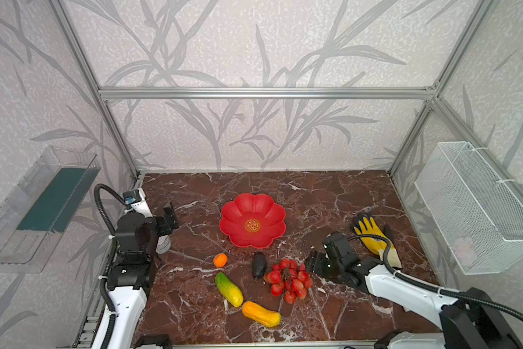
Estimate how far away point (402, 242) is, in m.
1.018
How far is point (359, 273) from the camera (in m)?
0.630
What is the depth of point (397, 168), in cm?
123.9
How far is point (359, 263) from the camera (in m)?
0.665
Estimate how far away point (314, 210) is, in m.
1.110
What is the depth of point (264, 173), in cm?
124.1
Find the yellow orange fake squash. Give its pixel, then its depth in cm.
(270, 317), 80.0 cm
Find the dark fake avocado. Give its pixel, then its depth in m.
(259, 260), 0.926 m
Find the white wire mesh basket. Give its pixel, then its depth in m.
(486, 223), 0.642 m
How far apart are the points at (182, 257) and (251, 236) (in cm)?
26.1
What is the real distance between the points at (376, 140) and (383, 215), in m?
0.329
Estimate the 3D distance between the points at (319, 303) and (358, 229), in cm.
32.6
